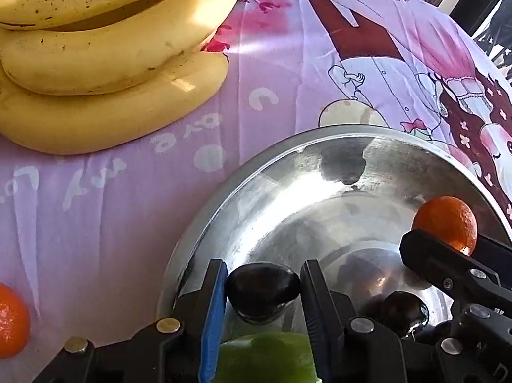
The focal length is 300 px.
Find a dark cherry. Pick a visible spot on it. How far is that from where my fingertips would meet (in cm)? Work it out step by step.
Where the fingertips would meet: at (260, 270), depth ≈ 13.1 cm
Dark cherry: at (263, 289), depth ≈ 10.2 cm
Forward = object depth − fingertip depth = 10.2 − 13.1 = -2.9 cm
Right of the fingertips ≈ 0.1 cm
Down from the fingertips ≈ -0.1 cm
Distance = √(forward² + right² + down²) = √((-2.9)² + 0.1² + (-0.1)²) = 2.9 cm
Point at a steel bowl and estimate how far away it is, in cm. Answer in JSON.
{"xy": [263, 177], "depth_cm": 14.3}
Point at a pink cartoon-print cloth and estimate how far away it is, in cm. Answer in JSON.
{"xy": [88, 207], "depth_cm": 14.9}
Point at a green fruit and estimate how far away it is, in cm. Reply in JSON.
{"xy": [267, 371], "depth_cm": 10.8}
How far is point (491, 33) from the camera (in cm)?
72.6
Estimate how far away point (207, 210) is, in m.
0.128
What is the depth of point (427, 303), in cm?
16.3
